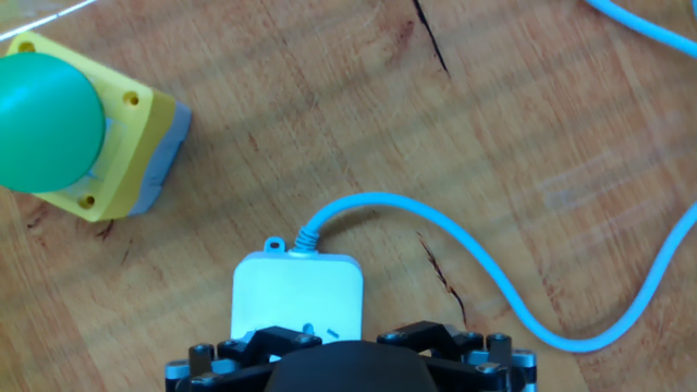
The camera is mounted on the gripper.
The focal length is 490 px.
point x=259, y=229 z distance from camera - 12.1 inches
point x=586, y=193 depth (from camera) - 12.4 inches
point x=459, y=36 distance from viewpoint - 12.1 inches
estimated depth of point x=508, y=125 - 12.2 inches
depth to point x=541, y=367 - 12.5 inches
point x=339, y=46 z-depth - 12.0 inches
